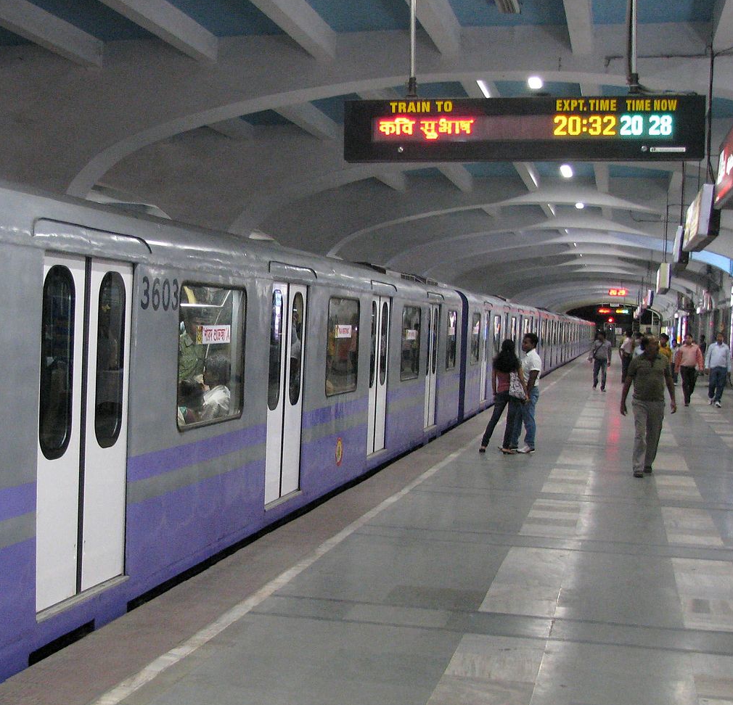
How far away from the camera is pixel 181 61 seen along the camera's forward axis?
13593 millimetres

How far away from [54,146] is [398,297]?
5487 mm

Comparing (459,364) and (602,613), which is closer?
(602,613)

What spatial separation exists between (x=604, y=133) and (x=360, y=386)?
3.94 meters

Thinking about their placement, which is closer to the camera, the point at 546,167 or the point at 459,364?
the point at 459,364

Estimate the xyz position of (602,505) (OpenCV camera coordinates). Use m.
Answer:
(2.39, 1.56, 10.18)

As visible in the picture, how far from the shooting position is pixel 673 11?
11.7 m

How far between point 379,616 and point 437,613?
1.25ft

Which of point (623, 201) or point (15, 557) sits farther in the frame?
point (623, 201)

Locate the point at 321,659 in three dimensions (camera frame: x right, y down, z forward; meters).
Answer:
(-0.24, 1.64, 5.29)

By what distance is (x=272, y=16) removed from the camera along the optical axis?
37.2 feet

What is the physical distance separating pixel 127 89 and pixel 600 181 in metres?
11.8

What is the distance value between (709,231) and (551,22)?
12.2ft

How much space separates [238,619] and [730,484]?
25.9ft

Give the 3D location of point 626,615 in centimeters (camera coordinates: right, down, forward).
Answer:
(164, 166, 633)

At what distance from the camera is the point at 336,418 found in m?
10.3

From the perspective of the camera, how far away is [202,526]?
699cm

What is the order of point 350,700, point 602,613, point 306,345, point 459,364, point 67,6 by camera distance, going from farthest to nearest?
point 459,364, point 67,6, point 306,345, point 602,613, point 350,700

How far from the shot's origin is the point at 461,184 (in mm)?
22752

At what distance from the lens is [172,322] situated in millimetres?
6392

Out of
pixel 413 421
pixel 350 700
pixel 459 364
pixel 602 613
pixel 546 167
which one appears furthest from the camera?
pixel 546 167

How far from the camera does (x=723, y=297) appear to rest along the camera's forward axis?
3445cm

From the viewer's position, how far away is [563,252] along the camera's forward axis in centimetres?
3811
